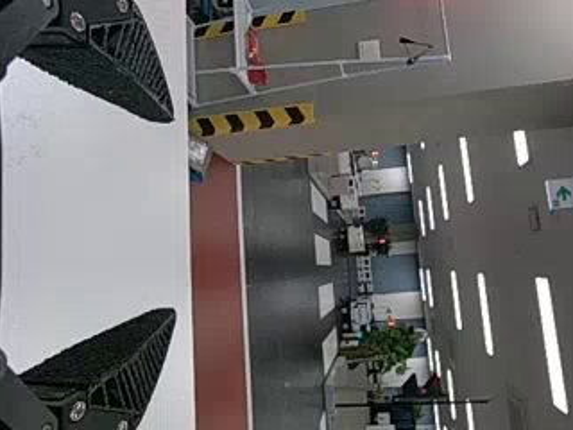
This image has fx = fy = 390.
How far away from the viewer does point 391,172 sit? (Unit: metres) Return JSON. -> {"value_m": 10.31}
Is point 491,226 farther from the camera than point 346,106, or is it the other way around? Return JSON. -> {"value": "point 491,226"}
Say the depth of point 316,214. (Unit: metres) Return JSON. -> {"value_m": 7.28}
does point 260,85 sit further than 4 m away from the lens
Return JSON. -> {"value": false}
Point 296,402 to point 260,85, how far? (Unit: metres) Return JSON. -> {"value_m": 3.73}
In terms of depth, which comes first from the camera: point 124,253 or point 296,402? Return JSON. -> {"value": "point 124,253"}
